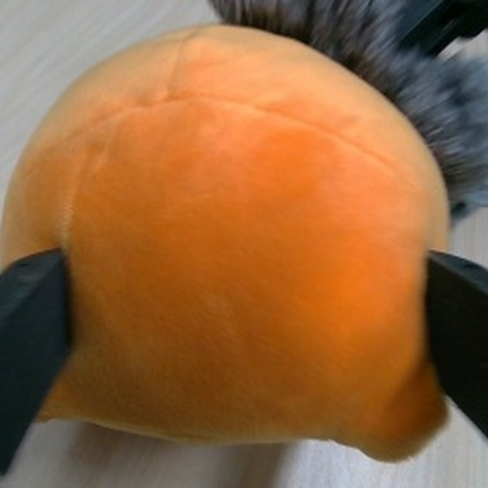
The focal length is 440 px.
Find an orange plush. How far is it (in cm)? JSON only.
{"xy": [226, 181], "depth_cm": 7.9}
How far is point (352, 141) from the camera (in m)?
0.083
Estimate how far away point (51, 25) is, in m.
0.307
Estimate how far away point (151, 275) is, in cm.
8.1
